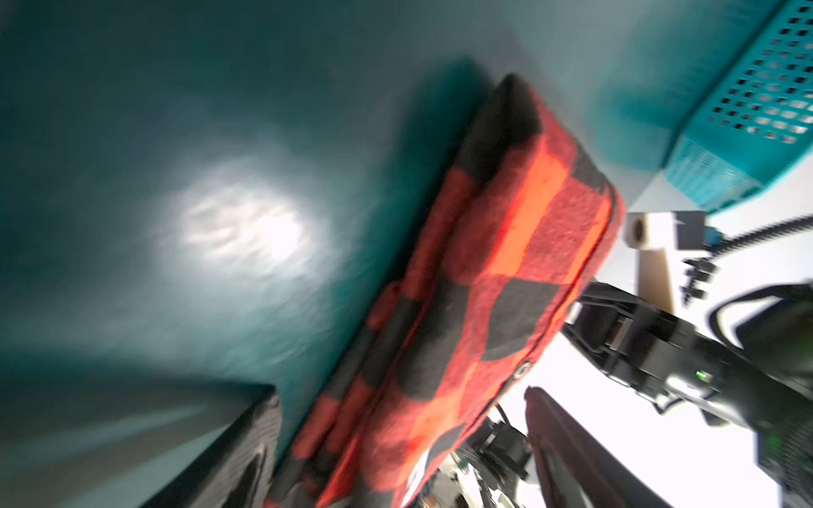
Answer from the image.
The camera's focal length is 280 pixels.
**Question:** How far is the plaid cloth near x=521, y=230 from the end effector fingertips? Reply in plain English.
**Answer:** Right now, the plaid cloth is 67 mm from the gripper tips.

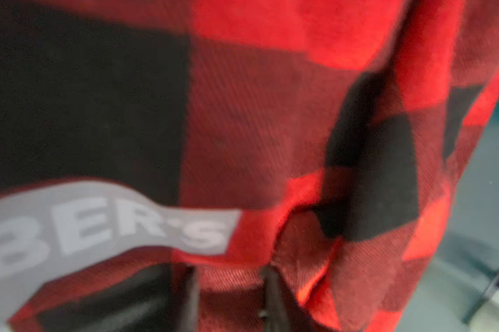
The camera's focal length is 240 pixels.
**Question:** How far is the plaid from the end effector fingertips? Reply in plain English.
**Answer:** Right now, the plaid is 76 mm from the gripper tips.

